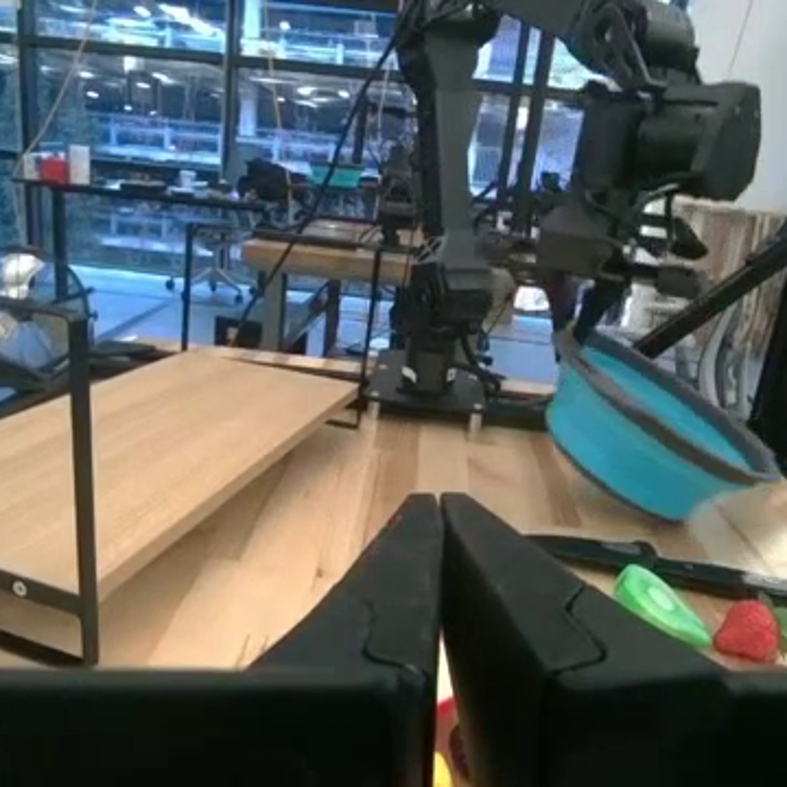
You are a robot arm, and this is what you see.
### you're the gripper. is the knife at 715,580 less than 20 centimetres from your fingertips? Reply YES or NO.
NO

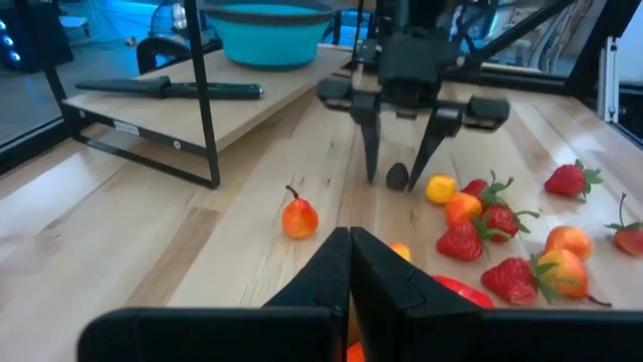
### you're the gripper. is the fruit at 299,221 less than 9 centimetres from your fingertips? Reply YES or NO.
NO

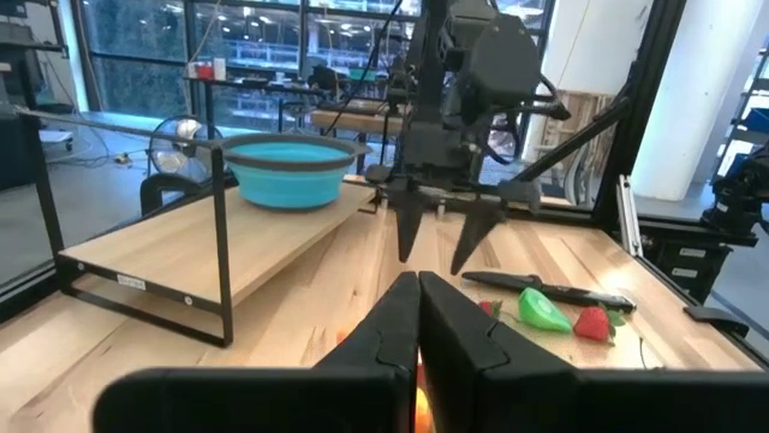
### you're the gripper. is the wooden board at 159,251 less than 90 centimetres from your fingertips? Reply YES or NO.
YES

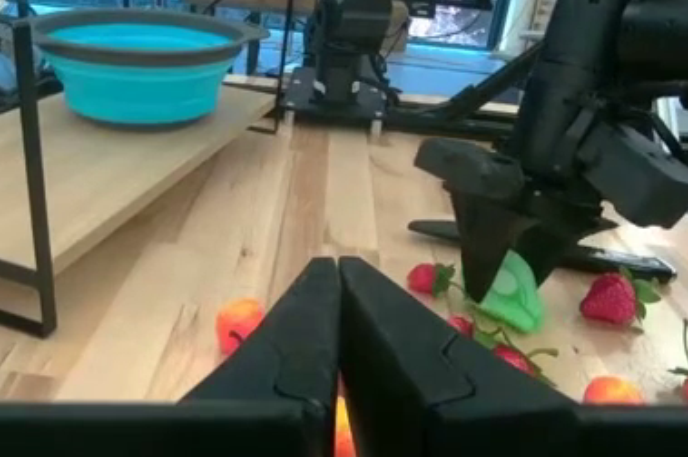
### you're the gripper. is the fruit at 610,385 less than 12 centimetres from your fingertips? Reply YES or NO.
NO

